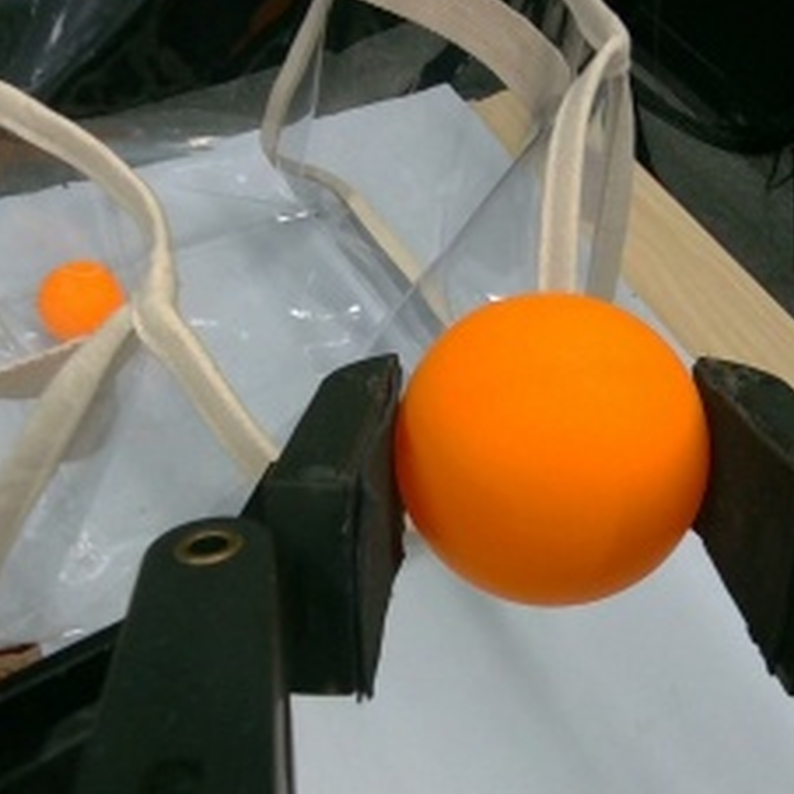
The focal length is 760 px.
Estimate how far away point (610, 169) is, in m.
0.22
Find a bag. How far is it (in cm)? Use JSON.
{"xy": [302, 239], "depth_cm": 41.4}
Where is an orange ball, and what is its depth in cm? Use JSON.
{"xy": [82, 295], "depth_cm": 32.9}
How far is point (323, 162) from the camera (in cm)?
44.9
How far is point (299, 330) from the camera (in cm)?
37.9
